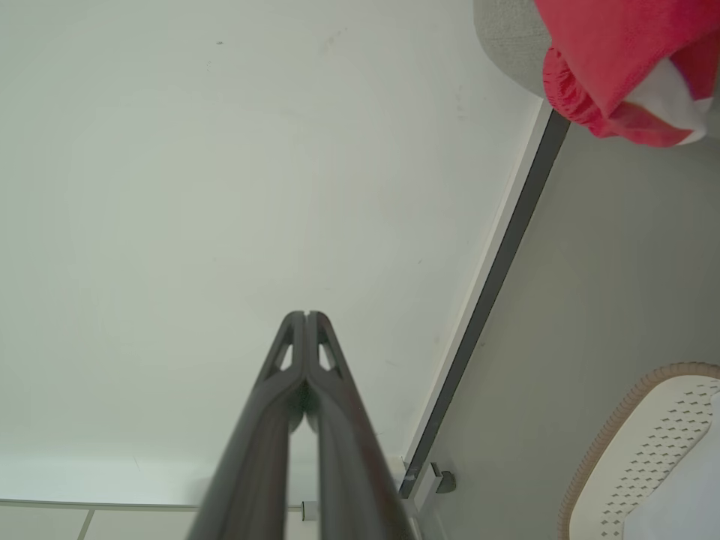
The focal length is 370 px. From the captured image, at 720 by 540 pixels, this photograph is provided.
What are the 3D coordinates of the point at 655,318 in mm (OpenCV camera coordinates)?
(393, 65, 525)

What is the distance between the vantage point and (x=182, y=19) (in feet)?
1.699

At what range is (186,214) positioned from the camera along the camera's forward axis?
2.123 feet

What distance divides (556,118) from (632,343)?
0.391 meters

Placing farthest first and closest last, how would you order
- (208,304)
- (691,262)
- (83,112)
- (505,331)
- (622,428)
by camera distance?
(505,331) → (208,304) → (83,112) → (691,262) → (622,428)

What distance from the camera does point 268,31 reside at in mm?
547

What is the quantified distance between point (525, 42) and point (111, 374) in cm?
94.7

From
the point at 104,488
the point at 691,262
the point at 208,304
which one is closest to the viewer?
the point at 691,262

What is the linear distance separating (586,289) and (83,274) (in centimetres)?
90.9

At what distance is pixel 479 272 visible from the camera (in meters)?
0.816

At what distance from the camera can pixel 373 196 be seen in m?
0.698

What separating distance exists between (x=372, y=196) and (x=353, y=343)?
0.345m

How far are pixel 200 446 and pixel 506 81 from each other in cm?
108.4

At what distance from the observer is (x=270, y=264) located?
725mm

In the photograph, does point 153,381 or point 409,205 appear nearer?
point 409,205

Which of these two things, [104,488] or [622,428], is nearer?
[622,428]

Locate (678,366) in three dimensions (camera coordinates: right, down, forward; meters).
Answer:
(0.281, 0.086, 0.344)

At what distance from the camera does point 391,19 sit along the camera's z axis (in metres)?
0.575

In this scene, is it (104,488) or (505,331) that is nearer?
(505,331)

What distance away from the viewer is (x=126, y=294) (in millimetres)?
695

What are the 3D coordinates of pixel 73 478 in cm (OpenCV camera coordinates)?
(-83.0, 60.5, 91.1)

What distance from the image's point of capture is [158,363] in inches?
30.94

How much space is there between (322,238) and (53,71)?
1.648ft
